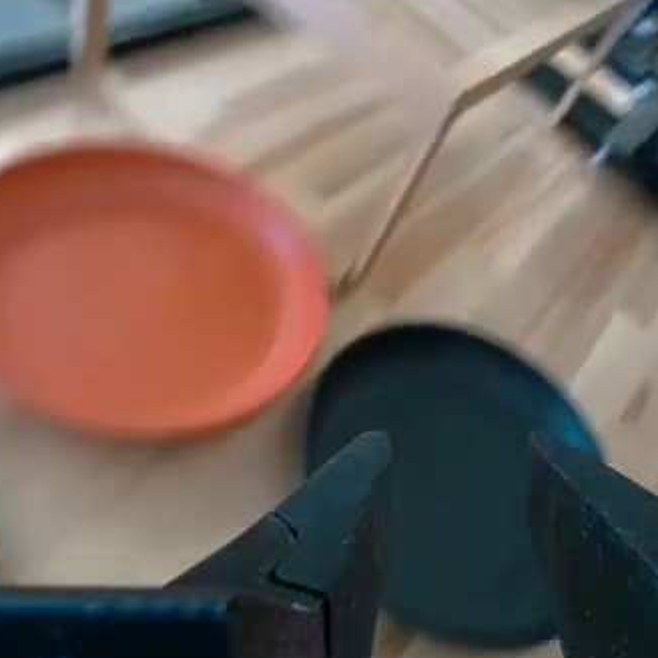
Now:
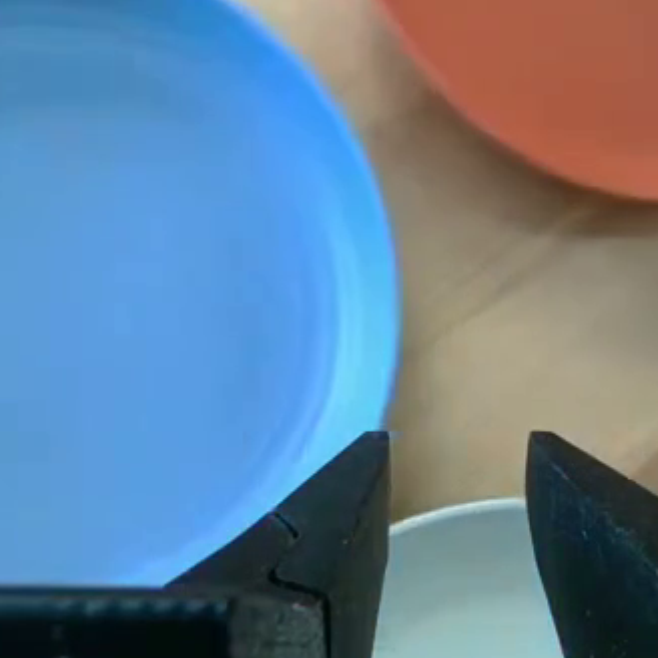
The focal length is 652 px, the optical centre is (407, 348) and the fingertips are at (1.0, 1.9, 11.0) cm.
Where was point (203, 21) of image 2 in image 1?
out of view
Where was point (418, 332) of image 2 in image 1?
[10, 552]
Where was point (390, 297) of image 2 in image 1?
out of view
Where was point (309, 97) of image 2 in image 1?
out of view
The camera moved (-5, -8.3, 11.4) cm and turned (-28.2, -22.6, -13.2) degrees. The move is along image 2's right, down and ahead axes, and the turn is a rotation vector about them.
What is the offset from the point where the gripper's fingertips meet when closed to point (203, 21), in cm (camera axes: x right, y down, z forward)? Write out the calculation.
Same point in image 1: out of view, so can't triangulate
Depth: about 19.1 cm
Right of the camera = (x - centre x) * depth / focal length = (203 - 407) * 19.1 / 652 = -6.0 cm
Down from the camera = (y - centre y) * depth / focal length = (21 - 348) * 19.1 / 652 = -9.6 cm
Offset = (right, down, depth) - fingertips = (-6.0, -9.6, 19.1) - (1.0, 1.9, 11.0) = (-7.0, -11.5, 8.1) cm
Between the fingers? no
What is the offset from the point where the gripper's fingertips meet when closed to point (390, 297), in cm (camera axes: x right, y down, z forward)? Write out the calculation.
Same point in image 1: out of view, so can't triangulate
Depth: about 18.9 cm
Right of the camera = (x - centre x) * depth / focal length = (390 - 407) * 18.9 / 652 = -0.5 cm
Down from the camera = (y - centre y) * depth / focal length = (297 - 348) * 18.9 / 652 = -1.5 cm
Offset = (right, down, depth) - fingertips = (-0.5, -1.5, 18.9) - (1.0, 1.9, 11.0) = (-1.5, -3.4, 7.9) cm
Between the fingers? no
